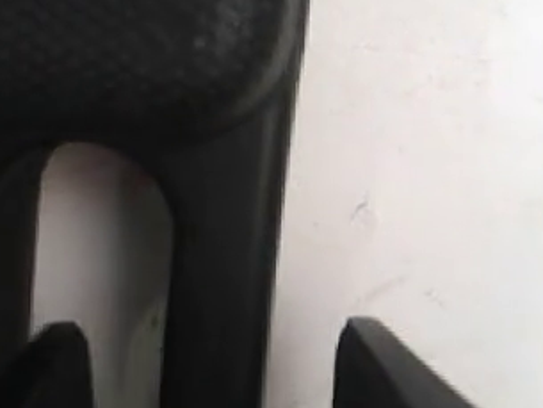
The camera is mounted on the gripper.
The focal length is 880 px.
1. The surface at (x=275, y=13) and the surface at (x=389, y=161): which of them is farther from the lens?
That would be the surface at (x=389, y=161).
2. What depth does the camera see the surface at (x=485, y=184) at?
About 6 inches.
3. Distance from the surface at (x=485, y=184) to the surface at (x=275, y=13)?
That's roughly 3 inches.
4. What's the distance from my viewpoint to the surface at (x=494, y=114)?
6 inches from the camera.
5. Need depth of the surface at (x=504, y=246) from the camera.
It's about 6 inches away.
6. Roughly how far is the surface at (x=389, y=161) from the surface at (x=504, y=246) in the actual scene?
The distance is about 1 inch.
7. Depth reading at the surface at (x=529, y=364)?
6 inches.
